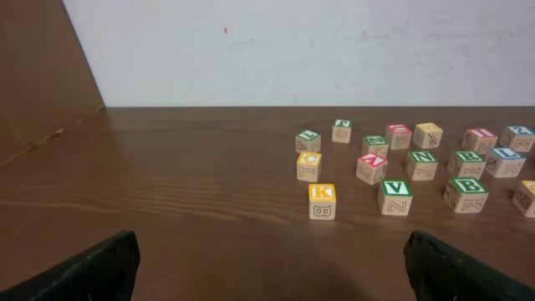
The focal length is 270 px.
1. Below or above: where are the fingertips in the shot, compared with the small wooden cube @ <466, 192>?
below
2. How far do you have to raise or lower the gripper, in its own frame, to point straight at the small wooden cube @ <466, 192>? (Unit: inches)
4.1 down
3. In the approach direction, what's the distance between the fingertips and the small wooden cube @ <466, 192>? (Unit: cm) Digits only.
18.0
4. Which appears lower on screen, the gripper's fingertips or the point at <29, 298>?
the point at <29, 298>
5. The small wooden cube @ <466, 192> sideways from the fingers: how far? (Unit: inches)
8.7 right
